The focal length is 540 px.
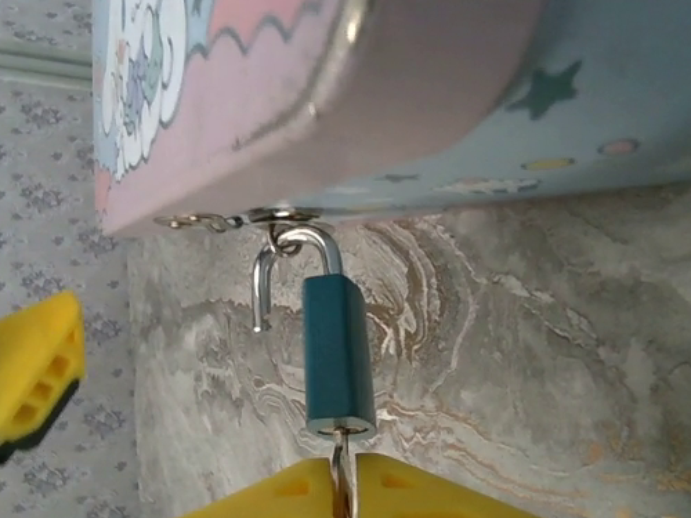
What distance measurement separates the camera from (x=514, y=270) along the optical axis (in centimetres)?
12.0

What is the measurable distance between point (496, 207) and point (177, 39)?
77 millimetres

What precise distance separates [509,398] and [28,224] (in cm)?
71.3

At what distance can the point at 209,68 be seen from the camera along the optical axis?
0.218ft

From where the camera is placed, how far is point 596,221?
10.2 centimetres

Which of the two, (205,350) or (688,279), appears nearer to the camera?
(688,279)

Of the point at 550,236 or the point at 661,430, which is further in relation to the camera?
the point at 550,236

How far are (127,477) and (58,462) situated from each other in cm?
8.3

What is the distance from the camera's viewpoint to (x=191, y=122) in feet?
0.242

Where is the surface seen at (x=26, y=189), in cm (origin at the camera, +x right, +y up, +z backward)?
(-40.8, 8.8, -68.6)

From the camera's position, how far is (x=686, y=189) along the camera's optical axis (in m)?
0.088

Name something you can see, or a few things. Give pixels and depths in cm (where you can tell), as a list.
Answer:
- padlock (339,355): 8.8 cm
- key (340,480): 8.2 cm
- pale blue cartoon tin (449,72)

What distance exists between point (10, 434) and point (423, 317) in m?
0.184

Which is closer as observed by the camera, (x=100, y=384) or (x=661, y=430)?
(x=661, y=430)

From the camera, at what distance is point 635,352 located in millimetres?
95

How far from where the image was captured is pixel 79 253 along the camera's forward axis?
0.699m

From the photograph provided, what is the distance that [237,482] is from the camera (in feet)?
0.952

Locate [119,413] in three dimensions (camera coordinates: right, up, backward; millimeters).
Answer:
(-287, -197, -673)
